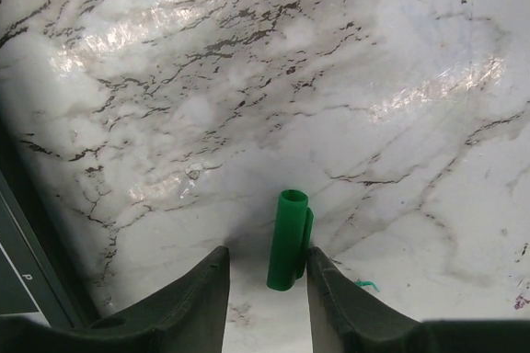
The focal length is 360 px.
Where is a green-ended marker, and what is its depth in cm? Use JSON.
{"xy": [293, 222], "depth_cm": 13.5}
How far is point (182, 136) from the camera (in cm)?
12.7
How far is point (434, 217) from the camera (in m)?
0.142
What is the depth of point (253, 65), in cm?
11.5
